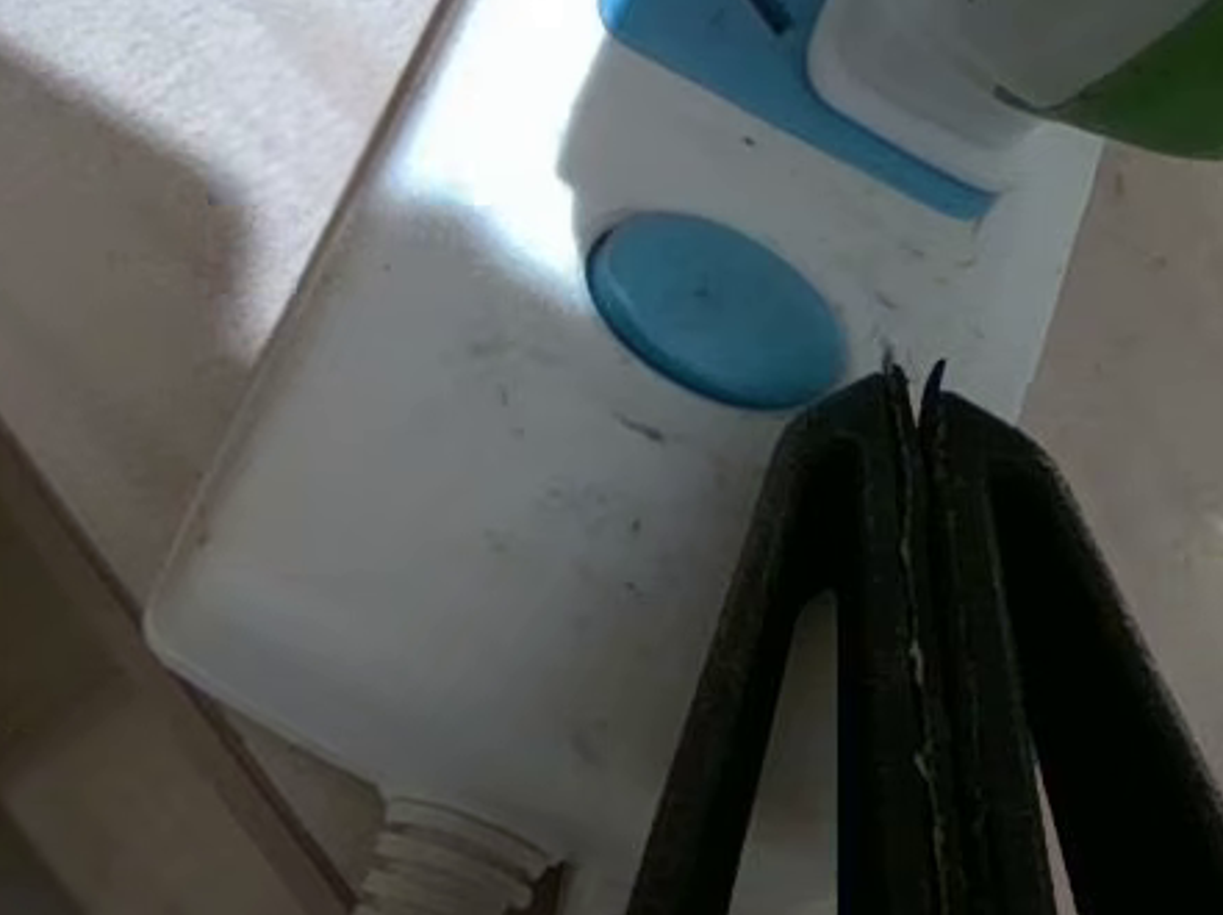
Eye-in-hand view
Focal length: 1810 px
What is the distance between the white power strip at (x=439, y=594) and the blue oval button at (x=722, y=317), measured point to point, in centimetres? Answer in a sentence. Answer: The actual distance between the white power strip at (x=439, y=594) and the blue oval button at (x=722, y=317) is close to 3.0 cm.
From the image, estimate how long the blue oval button at (x=722, y=317) really is. In centimetres, please. Answer in a sentence. Answer: The object referred to as the blue oval button at (x=722, y=317) is roughly 2.1 cm long.
